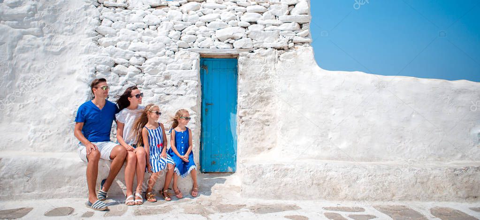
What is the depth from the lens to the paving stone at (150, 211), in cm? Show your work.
Edge pixels: (133, 212), (171, 209)
Actual size parallel to the image plane ≈ 38.4 cm
Size in pixels = √((171 - 133)² + (212 - 209)²) = 38 px
Focal length ≈ 290 px
Distance from the camera = focal length · actual size / size in pixels = 290 · 38.4 / 38 = 293.1 cm
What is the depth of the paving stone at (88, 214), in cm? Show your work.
Edge pixels: (81, 214), (93, 214)
Actual size parallel to the image plane ≈ 11.6 cm
Size in pixels = 93 - 81 = 12 px
Distance from the camera = focal length · actual size / size in pixels = 290 · 11.6 / 12 = 280.3 cm
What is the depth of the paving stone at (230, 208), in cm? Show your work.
Edge pixels: (215, 206), (245, 205)
Actual size parallel to the image plane ≈ 32.0 cm
Size in pixels = √((245 - 215)² + (206 - 205)²) = 30 px
Distance from the camera = focal length · actual size / size in pixels = 290 · 32.0 / 30 = 309.3 cm
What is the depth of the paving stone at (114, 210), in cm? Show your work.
Edge pixels: (105, 212), (126, 211)
Actual size parallel to the image plane ≈ 21.0 cm
Size in pixels = √((126 - 105)² + (212 - 211)²) = 21 px
Distance from the camera = focal length · actual size / size in pixels = 290 · 21.0 / 21 = 290.0 cm
